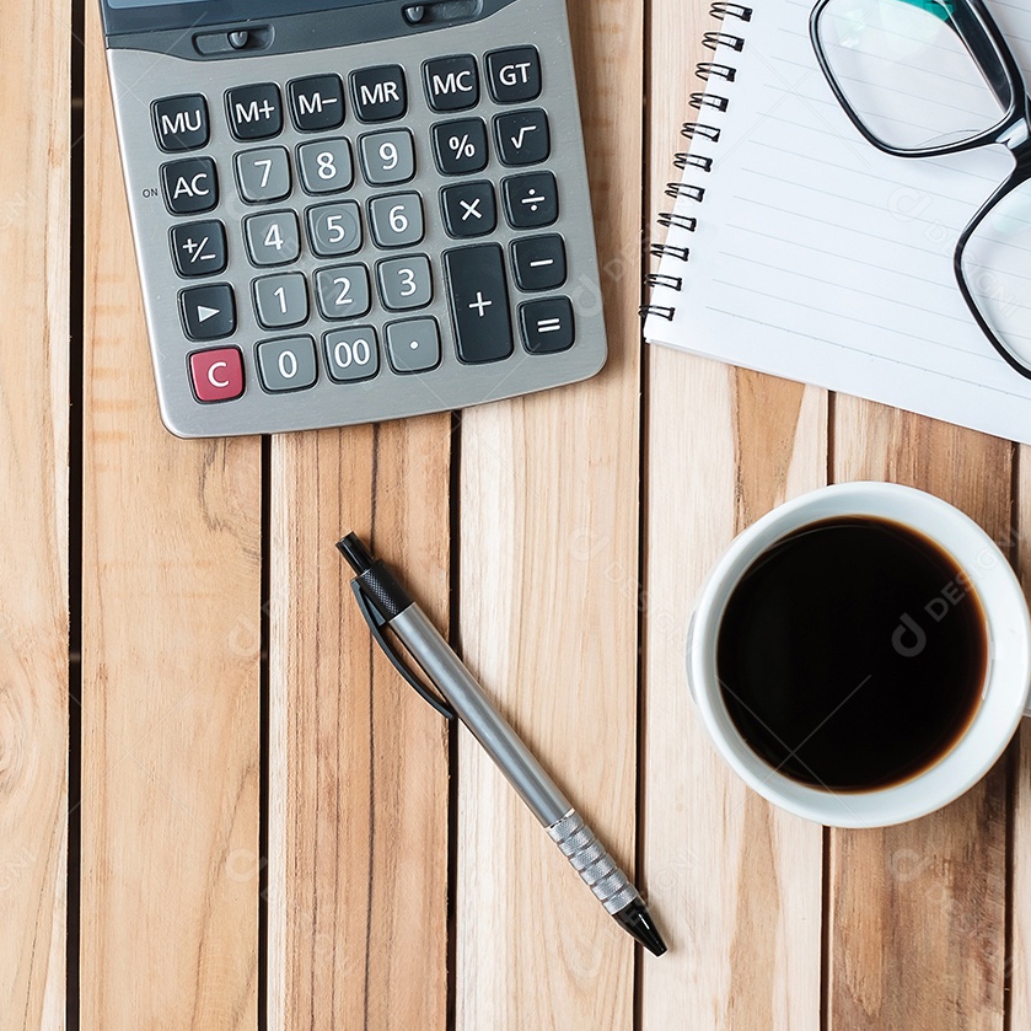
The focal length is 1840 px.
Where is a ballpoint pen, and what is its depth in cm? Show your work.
Position in the image: (493, 735)
Endpoints: (338, 543), (664, 950)
Span in pixels = sqrt((664 - 338)^2 + (950 - 543)^2) = 521 px
Physical span ≈ 14.1 cm
Depth = focal length * physical span / span in pixels = 1840 * 14.1 / 521 = 49.8 cm
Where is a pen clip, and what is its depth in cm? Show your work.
Position in the image: (395, 655)
Endpoints: (352, 580), (449, 720)
Span in pixels = sqrt((449 - 352)^2 + (720 - 580)^2) = 170 px
Physical span ≈ 4.7 cm
Depth = focal length * physical span / span in pixels = 1840 * 4.7 / 170 = 50.9 cm
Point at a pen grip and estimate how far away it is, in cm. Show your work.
Position in the image: (592, 863)
Endpoints: (559, 819), (627, 906)
Span in pixels = sqrt((627 - 559)^2 + (906 - 819)^2) = 110 px
Physical span ≈ 3.0 cm
Depth = focal length * physical span / span in pixels = 1840 * 3.0 / 110 = 50.2 cm
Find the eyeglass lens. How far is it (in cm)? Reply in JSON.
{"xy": [912, 55], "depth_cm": 50.3}
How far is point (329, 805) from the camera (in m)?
0.51
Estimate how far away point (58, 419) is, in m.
0.51
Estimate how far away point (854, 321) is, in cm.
50.5
